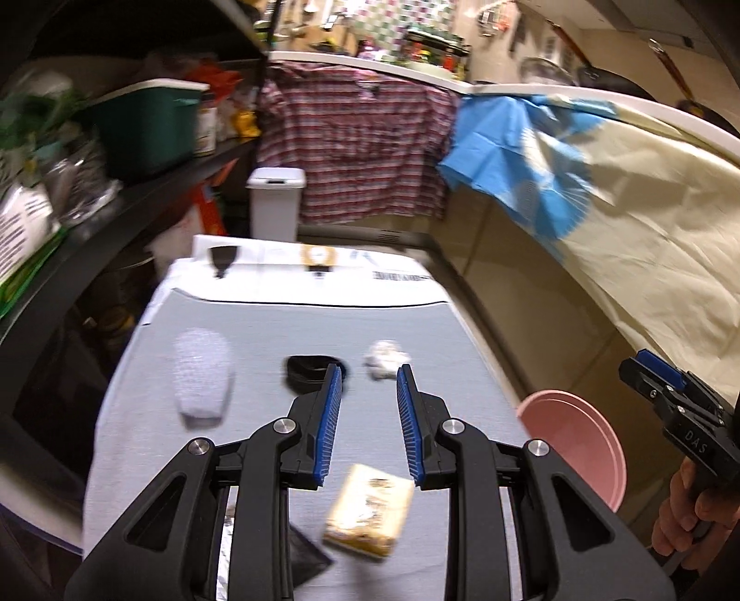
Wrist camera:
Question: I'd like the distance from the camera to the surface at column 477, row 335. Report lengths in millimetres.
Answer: The depth is 939 millimetres.

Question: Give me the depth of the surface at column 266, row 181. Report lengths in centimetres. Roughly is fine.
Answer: The camera is 83 centimetres from the surface at column 266, row 181.

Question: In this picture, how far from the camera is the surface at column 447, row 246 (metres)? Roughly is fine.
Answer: The depth is 1.15 metres.

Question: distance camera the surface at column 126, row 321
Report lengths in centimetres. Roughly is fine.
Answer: About 34 centimetres from the camera.

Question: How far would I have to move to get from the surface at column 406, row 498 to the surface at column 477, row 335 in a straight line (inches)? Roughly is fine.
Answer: Approximately 33 inches.

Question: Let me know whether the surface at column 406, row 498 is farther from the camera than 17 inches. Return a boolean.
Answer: false

